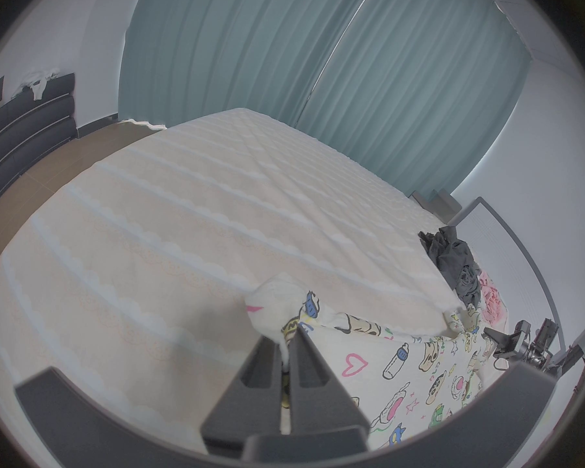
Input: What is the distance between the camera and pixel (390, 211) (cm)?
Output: 62.1 cm
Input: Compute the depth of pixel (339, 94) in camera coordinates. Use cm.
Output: 94.2 cm
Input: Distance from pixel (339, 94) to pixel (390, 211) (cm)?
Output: 92.9 cm
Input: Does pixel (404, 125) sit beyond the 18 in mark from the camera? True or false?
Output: True
